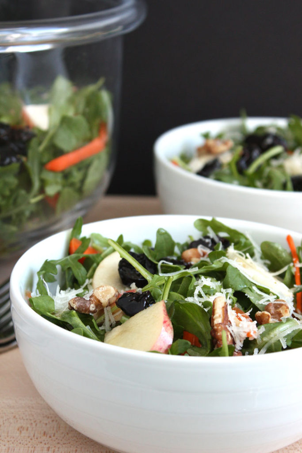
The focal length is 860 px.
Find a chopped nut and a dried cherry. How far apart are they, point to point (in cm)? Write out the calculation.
Chopped nut: pixel (220, 322), depth ≈ 38.8 cm
Dried cherry: pixel (132, 272), depth ≈ 44.0 cm
Offset across the image ≈ 4.5 cm
Depth offset = 44.0 - 38.8 = 5.2 cm
Distance = √(offset across the image² + depth offset²) = √(4.5² + 5.2²) = 6.9 cm
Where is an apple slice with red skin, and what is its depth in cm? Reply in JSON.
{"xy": [145, 330], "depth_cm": 38.4}
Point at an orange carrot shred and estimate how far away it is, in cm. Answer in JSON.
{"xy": [79, 152], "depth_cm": 56.5}
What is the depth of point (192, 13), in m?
0.762
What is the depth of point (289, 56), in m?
0.782
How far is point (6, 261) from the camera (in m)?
0.577
